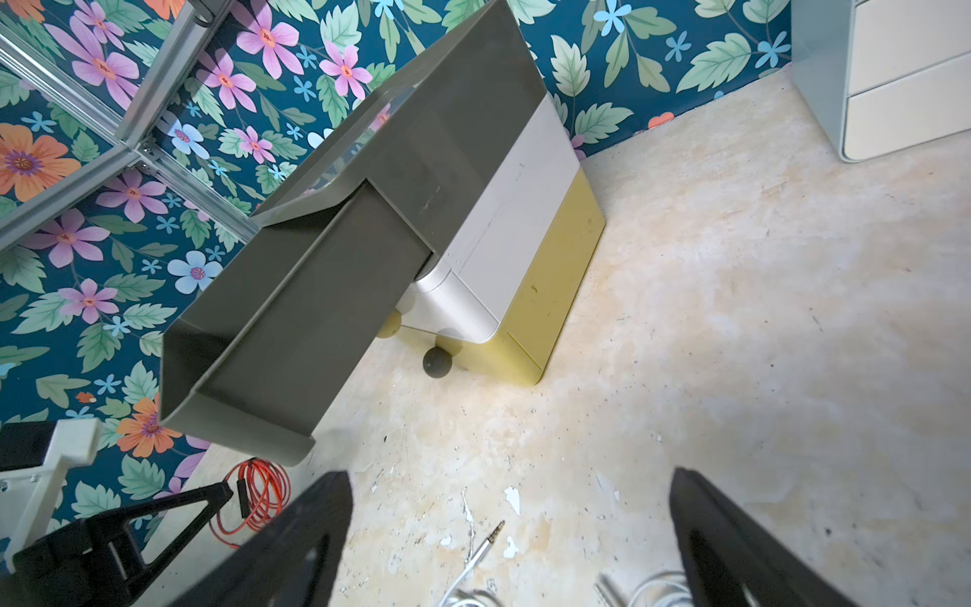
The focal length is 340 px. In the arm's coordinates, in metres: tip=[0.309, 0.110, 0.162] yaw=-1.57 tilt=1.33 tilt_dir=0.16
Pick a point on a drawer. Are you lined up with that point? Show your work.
Drawer: at (895, 30)
Where the gripper would land if lowered vertically: (656, 586)
Error right in the image ≈ 0.236 m
Error up in the image ≈ 0.220 m
Image right, in the arm's axes = (cos(yaw), sin(yaw)) = (cos(-1.57), sin(-1.57)) = (0.001, -1.000)
Image up, in the arm's axes = (-sin(yaw), cos(yaw)) = (1.000, 0.001)
Move = error right · image right + error up · image up = 0.236 · (0.001, -1.000) + 0.220 · (1.000, 0.001) = (0.220, -0.236) m
New position = tip + move = (0.309, 0.110) + (0.220, -0.236) = (0.529, -0.126) m
Distance to move = √(0.220² + (-0.236)²) = 0.323 m
Lined up (within 0.02 m)? 0.323 ≥ 0.02, so no
